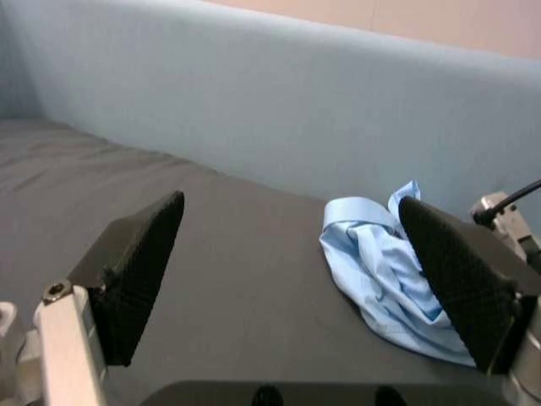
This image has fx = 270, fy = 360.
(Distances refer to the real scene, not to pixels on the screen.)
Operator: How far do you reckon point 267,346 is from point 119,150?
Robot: 27.4 inches
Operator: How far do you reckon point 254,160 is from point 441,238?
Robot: 31.1 inches
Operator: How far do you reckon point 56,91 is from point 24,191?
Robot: 20.8 inches
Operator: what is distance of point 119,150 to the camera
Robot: 33.6 inches
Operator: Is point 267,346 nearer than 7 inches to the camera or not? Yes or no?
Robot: no
